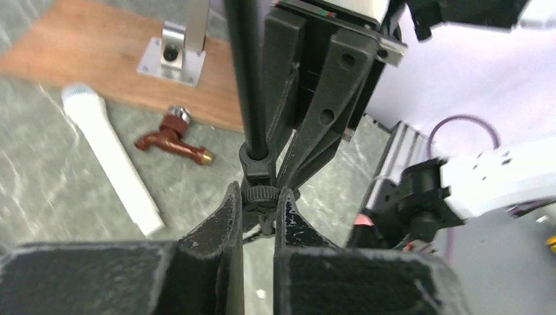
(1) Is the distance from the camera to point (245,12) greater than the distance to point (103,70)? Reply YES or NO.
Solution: NO
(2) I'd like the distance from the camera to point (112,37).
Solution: ~0.488 metres
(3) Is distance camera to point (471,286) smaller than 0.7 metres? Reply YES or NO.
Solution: YES
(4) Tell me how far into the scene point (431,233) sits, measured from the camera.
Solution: ~0.358 metres
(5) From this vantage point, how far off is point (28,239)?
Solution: ~0.306 metres
